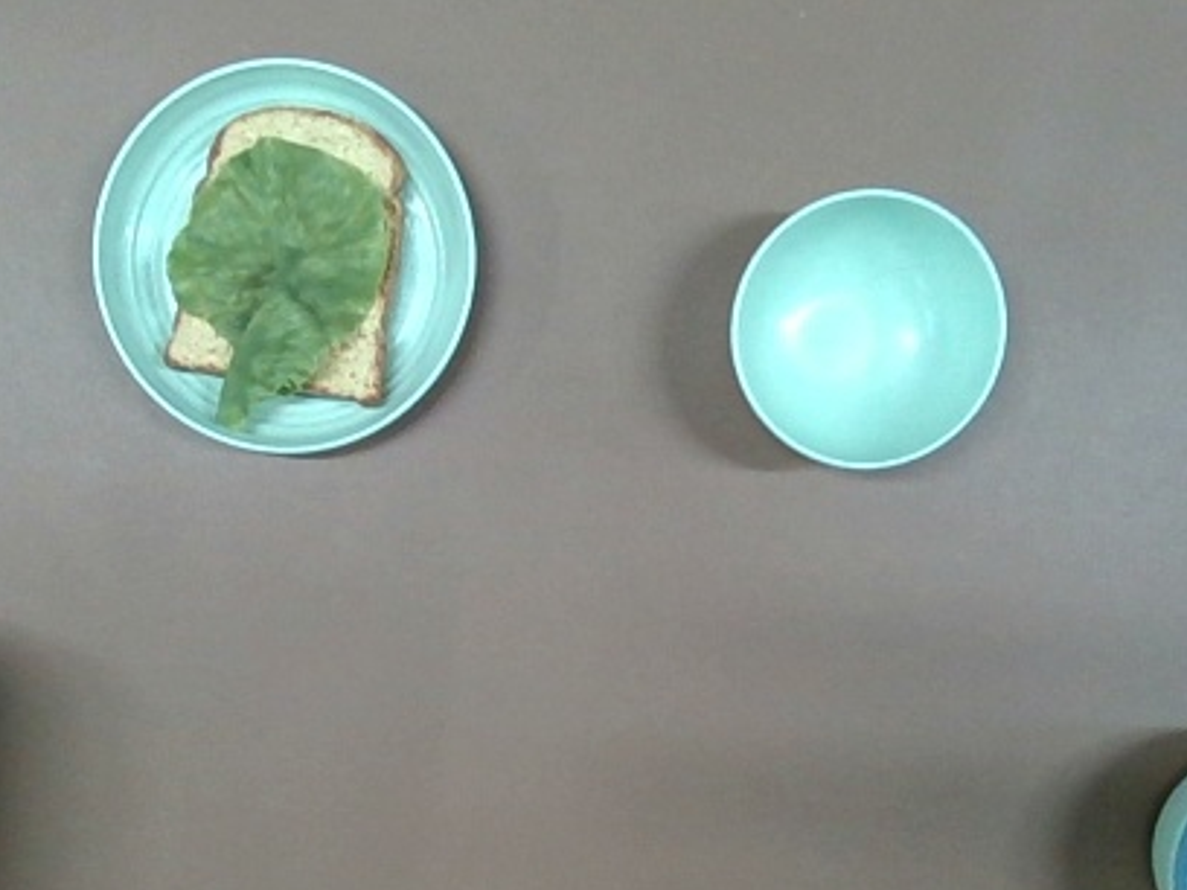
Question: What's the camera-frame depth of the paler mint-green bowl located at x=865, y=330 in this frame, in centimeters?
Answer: roughly 59.5 cm

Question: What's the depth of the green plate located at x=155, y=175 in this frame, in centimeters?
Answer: roughly 59.1 cm

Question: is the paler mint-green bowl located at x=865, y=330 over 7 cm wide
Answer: yes

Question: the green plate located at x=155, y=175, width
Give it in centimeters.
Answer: roughly 20.0 cm

